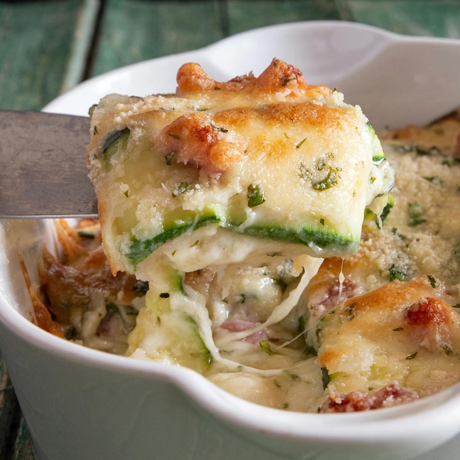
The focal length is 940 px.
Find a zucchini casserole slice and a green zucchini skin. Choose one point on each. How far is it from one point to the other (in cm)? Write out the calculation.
Zucchini casserole slice: pixel (230, 208), depth ≈ 22.4 cm
Green zucchini skin: pixel (253, 230), depth ≈ 22.5 cm
Difference across the image ≈ 0.8 cm
Depth difference = 22.5 − 22.4 = 0.1 cm
Straight-line distance = √(difference across the image² + depth difference²) = √(0.8² + 0.1²) = 0.8 cm
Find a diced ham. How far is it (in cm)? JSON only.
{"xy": [368, 399], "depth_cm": 20.8}
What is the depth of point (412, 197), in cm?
29.2
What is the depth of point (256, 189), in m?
0.22
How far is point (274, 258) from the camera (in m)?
0.24
